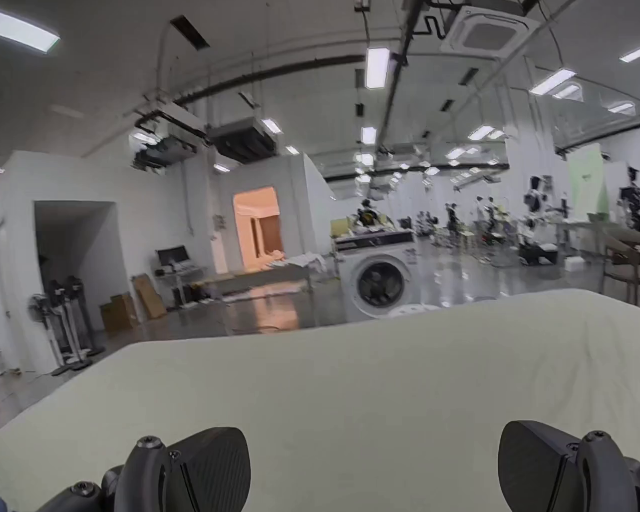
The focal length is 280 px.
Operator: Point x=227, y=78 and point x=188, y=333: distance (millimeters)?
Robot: 5856 mm
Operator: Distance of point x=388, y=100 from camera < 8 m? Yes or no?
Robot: yes
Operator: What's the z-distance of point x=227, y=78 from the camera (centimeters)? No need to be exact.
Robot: 599 cm
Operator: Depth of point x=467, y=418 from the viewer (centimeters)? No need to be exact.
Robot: 34 cm
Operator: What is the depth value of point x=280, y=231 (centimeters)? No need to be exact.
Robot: 721 cm
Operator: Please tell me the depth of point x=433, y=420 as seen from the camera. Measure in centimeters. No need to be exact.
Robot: 37 cm
